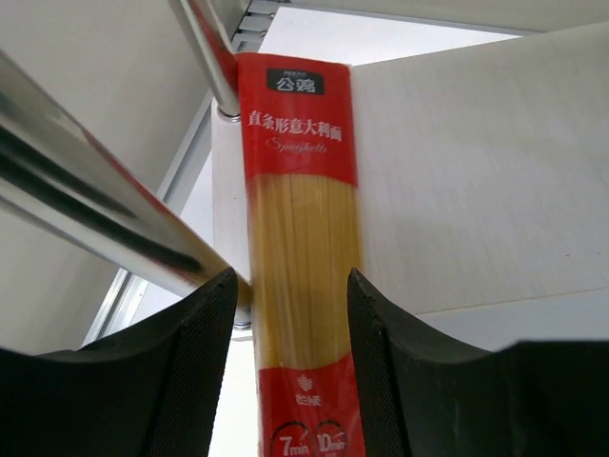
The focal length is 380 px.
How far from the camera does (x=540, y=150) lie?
0.822ft

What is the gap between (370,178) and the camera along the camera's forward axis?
0.843 feet

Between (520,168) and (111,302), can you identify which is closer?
(520,168)

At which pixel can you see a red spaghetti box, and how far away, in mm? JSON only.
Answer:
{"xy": [303, 239], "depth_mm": 207}

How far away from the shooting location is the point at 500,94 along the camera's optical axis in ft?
0.892

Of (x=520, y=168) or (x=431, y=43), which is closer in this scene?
(x=520, y=168)

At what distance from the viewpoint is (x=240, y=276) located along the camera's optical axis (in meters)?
0.188

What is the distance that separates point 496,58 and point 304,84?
154 millimetres

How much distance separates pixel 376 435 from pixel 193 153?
1.150 feet

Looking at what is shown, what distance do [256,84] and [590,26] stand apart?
0.266 metres

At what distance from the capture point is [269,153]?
0.228 m

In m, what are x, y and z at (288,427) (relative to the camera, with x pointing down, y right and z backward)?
(0.087, -0.007, -0.166)

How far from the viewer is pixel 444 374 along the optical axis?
4.4 centimetres

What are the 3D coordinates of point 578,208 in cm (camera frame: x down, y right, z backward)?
(-1.5, 17.2, -23.2)

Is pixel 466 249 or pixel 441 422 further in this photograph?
pixel 466 249

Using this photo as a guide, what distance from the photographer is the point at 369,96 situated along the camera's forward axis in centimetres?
28.4

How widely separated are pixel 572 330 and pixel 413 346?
0.863 ft

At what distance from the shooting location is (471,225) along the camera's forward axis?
0.773 ft

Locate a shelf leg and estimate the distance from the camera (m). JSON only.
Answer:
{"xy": [205, 49], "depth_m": 0.230}
